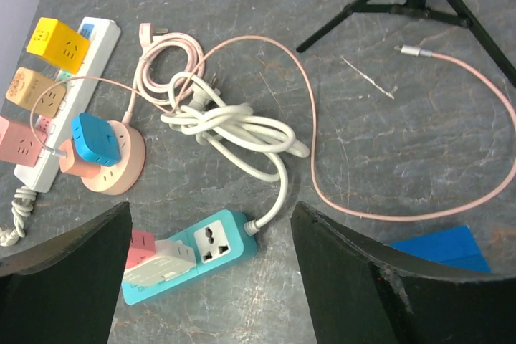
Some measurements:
Operator: If the camera swivels sideways, in which direction, right or left, does the pink socket block at pixel <9, 145> get centred before it is lost?
[A] left [B] right
Robot: A
Operator: If the pink socket block at pixel <9, 145> gets towed away from the middle of the image, which side goes last, right or left?
[A] left [B] right
Robot: B
Operator: If the photo were read like a map with north at the top, which of the white plug at pixel <172, 261> or the pink socket block at pixel <9, 145> would be further south?
[A] the pink socket block [B] the white plug
Robot: B
Operator: If the blue plug at pixel <96, 145> were pushed a little toward the left edge of the frame, would it get farther from the centre?
[A] yes [B] no
Robot: A
Operator: If depth is the z coordinate along the optical axis, pointing away from the lens, is the depth of the pink socket block at pixel <9, 145> higher than that of the white plug at pixel <172, 261>?
[A] no [B] yes
Robot: B
Operator: To bring the camera into contact with one of the white plug at pixel <172, 261> or the pink socket block at pixel <9, 145>, which needs less travel?
[A] the white plug [B] the pink socket block
Robot: A
